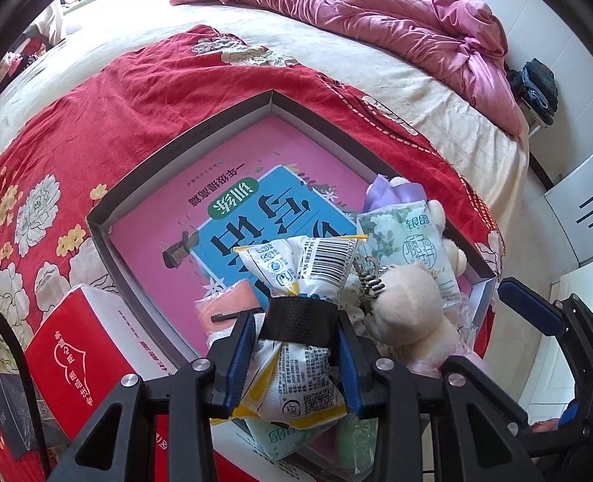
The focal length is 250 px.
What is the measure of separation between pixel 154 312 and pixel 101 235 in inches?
3.23

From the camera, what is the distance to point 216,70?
0.26 meters

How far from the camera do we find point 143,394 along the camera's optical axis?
0.06 metres

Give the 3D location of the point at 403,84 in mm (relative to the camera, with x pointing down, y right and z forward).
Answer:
(-286, 193, 349)

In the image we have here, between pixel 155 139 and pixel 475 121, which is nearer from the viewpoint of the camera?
pixel 155 139

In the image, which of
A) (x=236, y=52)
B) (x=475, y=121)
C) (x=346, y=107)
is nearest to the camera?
(x=346, y=107)

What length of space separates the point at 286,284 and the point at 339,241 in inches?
1.30

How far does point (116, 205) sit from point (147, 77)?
0.778 ft

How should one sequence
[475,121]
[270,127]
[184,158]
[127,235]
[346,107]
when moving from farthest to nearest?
[475,121]
[346,107]
[270,127]
[184,158]
[127,235]

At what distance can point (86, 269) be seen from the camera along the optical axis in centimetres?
16.0

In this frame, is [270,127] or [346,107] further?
[346,107]

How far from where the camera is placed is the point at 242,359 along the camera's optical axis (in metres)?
0.08

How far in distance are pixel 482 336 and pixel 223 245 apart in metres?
0.27

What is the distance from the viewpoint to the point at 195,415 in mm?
51

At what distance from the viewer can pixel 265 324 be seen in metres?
0.10

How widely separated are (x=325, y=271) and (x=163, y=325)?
126 millimetres

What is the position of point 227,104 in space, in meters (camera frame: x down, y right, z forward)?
(-0.162, -0.080, 0.251)

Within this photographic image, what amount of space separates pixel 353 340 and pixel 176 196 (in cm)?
18.3

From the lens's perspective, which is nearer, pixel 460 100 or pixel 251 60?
pixel 251 60

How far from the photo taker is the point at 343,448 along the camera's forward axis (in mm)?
112

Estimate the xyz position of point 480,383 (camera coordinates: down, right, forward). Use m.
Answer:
(0.054, 0.072, 0.063)

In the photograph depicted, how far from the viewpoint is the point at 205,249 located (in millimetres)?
183

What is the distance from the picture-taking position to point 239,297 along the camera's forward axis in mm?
137
